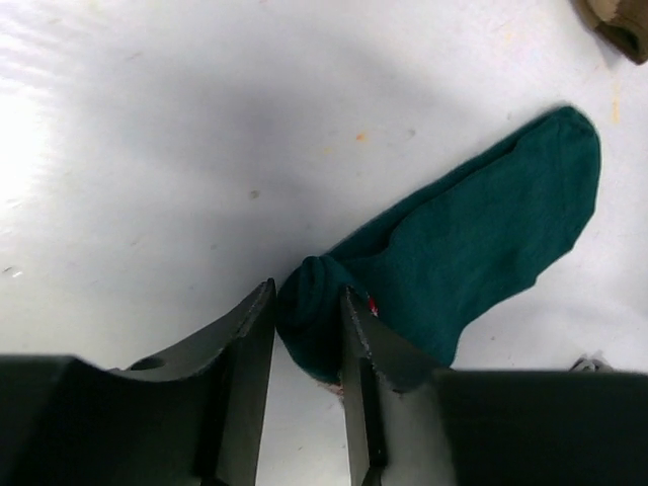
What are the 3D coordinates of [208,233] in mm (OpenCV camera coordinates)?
(-39, -4, 135)

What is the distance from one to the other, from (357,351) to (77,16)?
0.106m

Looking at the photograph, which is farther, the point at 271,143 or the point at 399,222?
the point at 399,222

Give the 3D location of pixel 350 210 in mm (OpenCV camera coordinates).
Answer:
(11, -14, 155)

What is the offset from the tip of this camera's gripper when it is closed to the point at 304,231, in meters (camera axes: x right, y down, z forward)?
(-0.001, -0.023, 0.001)

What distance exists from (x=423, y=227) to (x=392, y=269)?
0.077 ft

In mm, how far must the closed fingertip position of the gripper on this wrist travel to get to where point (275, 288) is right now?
14

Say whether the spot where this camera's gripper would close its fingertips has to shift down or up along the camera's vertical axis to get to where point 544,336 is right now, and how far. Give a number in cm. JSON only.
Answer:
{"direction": "down", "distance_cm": 4.3}

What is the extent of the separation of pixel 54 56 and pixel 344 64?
0.082m

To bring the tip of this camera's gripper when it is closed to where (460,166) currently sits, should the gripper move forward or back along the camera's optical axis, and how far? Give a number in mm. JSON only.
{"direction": "forward", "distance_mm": 19}

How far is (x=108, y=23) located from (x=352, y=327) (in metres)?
0.100

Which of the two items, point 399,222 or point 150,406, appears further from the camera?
point 399,222

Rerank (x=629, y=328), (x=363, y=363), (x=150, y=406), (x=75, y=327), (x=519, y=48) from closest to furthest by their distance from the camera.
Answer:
(x=150, y=406), (x=363, y=363), (x=75, y=327), (x=519, y=48), (x=629, y=328)

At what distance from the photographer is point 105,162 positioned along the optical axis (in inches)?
4.46

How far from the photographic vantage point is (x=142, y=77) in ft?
0.354

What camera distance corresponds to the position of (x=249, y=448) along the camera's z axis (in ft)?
0.312

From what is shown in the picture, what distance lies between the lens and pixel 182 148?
12.0 centimetres

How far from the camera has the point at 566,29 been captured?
0.523 feet

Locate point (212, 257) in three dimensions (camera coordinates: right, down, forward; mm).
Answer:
(-39, 4, 140)

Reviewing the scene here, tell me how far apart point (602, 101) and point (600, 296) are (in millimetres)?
143

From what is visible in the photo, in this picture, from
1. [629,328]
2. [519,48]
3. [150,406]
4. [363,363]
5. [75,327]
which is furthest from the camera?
[629,328]

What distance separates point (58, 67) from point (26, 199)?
0.037 m

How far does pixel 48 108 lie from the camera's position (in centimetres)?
10.2

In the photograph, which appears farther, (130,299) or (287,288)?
(287,288)

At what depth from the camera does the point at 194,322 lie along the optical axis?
148mm

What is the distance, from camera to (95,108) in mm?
107

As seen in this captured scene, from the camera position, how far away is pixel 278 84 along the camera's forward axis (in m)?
0.123
